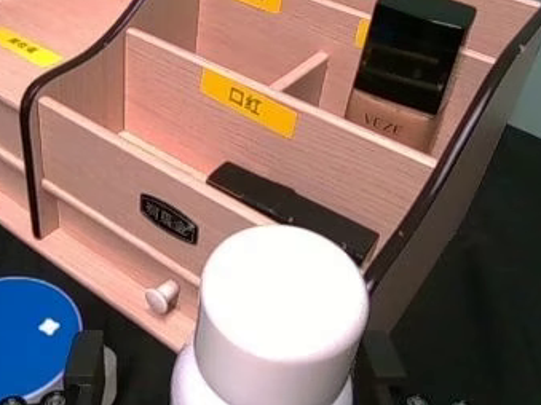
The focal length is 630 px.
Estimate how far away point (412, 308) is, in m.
0.311
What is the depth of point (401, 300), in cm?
27.6
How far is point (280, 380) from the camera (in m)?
0.123
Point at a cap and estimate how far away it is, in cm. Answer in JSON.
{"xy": [281, 294], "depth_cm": 12.9}
